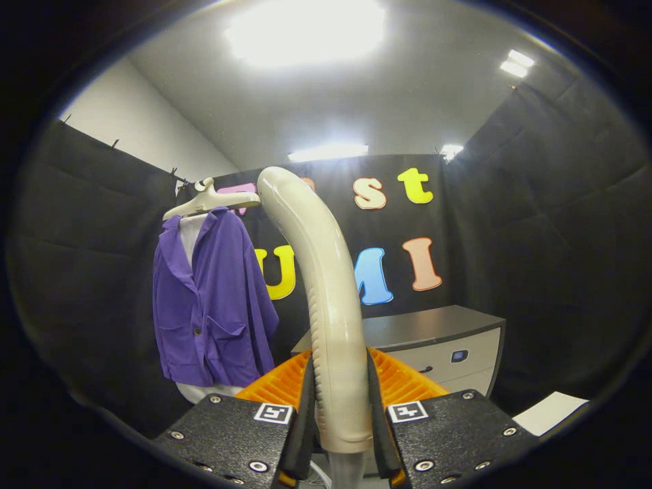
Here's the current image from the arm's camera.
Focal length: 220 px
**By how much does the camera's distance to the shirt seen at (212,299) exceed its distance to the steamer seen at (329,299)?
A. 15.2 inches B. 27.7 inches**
A. 15.2 inches

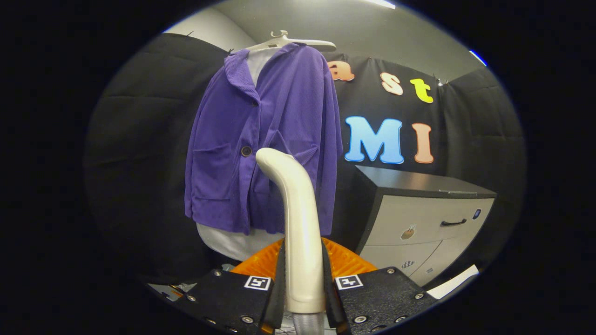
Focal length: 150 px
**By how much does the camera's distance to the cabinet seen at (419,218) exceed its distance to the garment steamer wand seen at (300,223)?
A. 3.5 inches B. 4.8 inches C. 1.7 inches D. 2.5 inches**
B. 4.8 inches

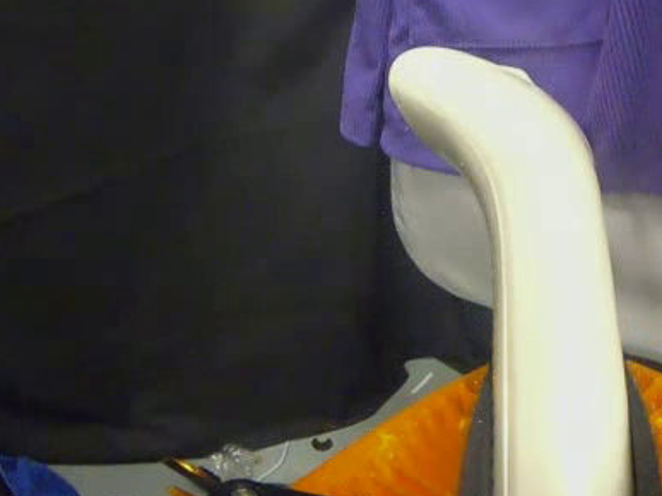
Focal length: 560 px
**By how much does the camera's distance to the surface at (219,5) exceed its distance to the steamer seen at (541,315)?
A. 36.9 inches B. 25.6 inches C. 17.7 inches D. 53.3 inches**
B. 25.6 inches

